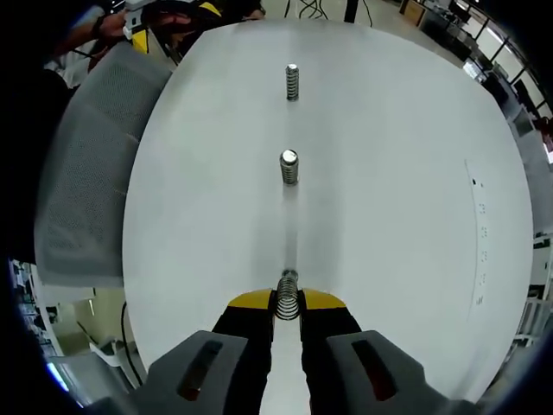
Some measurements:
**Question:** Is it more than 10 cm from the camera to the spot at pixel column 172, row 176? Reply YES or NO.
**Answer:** YES

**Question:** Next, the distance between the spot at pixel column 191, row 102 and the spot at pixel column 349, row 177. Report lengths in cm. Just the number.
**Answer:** 26.5

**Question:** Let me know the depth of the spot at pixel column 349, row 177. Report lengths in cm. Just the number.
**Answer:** 19.7

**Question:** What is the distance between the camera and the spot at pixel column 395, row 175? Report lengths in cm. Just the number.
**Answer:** 19.5

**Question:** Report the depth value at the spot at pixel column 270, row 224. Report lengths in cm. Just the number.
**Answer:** 19.1

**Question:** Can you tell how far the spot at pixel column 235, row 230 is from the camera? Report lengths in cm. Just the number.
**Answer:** 19.1

